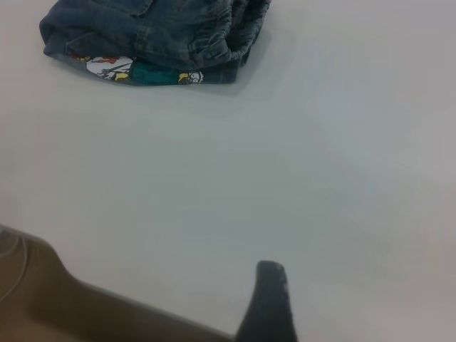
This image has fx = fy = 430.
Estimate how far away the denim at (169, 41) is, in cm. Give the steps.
Physical size ≈ 26.3 cm
Edges: (44, 41), (254, 41)
Size in pixels = 254 - 44 = 210 px
Distance = focal length * physical size / size in pixels = 430 * 26.3 / 210 = 53.9 cm
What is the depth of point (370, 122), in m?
0.491
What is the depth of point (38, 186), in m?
0.457
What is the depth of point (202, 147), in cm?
47.6
